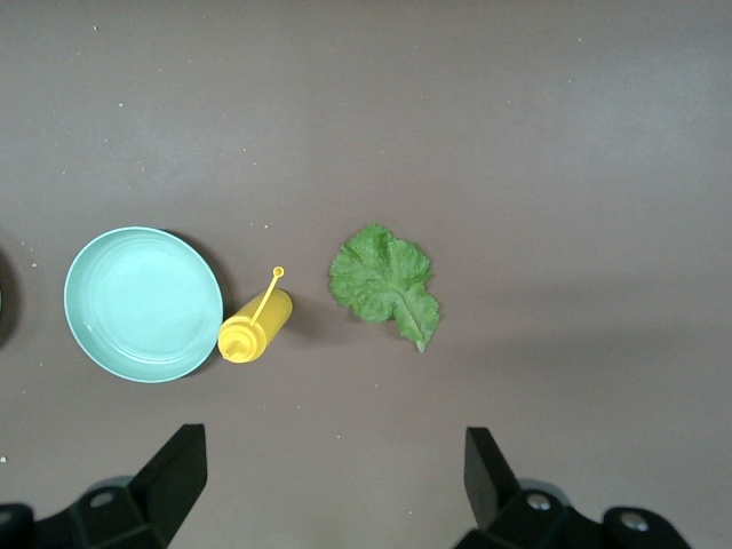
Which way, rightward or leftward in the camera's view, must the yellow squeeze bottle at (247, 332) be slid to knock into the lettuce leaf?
rightward

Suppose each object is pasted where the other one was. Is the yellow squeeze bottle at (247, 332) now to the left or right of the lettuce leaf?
right

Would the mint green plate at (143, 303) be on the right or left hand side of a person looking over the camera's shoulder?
left

